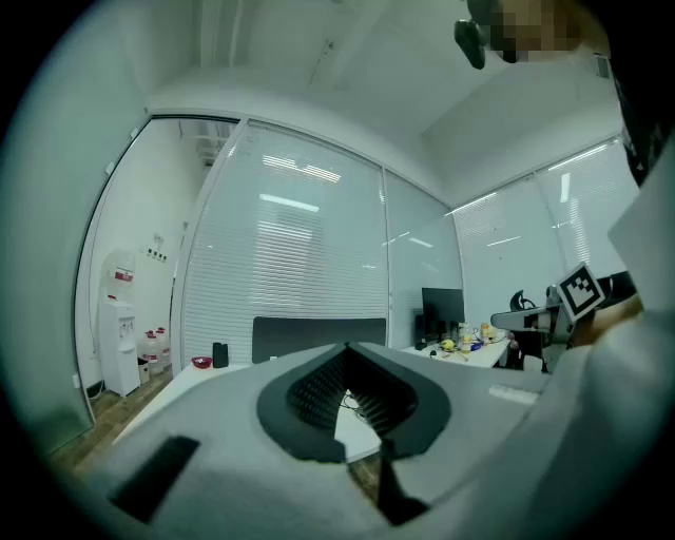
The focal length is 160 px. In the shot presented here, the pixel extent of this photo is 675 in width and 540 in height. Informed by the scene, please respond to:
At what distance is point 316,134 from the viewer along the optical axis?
1041 mm

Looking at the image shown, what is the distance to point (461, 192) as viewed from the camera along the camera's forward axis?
165.2 cm

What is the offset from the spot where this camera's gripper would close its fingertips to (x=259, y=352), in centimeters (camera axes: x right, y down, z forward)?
(-39.2, 36.0, 55.4)

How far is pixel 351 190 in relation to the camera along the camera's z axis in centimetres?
112.2

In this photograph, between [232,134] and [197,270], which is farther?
[232,134]

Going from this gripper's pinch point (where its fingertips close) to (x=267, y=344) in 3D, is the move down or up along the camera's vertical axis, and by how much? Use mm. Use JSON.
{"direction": "down", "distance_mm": 321}

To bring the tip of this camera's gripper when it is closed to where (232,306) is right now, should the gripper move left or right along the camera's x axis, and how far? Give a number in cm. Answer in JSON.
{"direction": "left", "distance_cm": 52.9}

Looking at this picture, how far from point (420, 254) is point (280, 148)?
1414mm

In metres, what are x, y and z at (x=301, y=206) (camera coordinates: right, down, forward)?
(-0.237, -0.374, 0.925)

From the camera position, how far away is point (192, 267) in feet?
2.022

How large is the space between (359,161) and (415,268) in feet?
3.400

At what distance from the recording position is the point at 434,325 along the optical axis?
3.412 ft

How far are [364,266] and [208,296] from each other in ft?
2.982

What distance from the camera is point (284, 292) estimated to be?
0.797m

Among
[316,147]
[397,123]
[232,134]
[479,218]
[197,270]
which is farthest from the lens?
[397,123]

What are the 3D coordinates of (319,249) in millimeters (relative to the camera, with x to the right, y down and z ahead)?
(-123, -104, 925)

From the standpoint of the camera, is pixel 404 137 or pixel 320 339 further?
pixel 404 137

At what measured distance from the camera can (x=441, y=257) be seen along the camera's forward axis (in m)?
1.492

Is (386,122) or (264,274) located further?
(386,122)

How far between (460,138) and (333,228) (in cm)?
243.0

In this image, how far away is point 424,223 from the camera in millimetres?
1460

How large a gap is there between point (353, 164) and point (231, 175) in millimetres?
933

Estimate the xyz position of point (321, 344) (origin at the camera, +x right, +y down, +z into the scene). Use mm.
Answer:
(-100, 415, 797)

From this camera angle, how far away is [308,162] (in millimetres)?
1004

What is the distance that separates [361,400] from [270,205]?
38.29 inches

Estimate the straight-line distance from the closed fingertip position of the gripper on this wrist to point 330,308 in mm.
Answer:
806

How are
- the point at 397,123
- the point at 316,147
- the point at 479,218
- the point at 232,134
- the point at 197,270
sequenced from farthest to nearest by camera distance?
the point at 397,123 > the point at 479,218 > the point at 316,147 > the point at 232,134 > the point at 197,270
